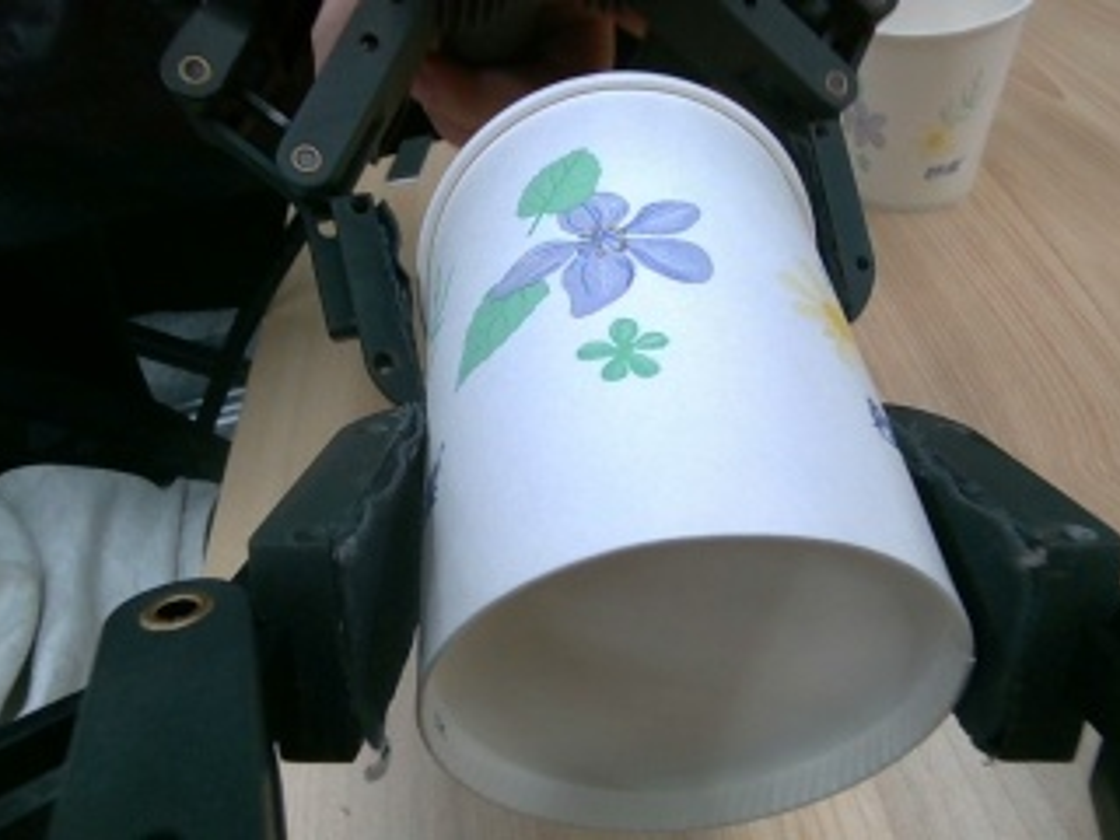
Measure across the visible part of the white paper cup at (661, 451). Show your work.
True size: about 4.8 cm
Edge pixels: (432, 451), (894, 451)
Apparent size = 894 - 432 = 462 px
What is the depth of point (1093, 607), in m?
0.067
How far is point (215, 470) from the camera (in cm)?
39.5
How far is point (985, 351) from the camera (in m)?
0.269
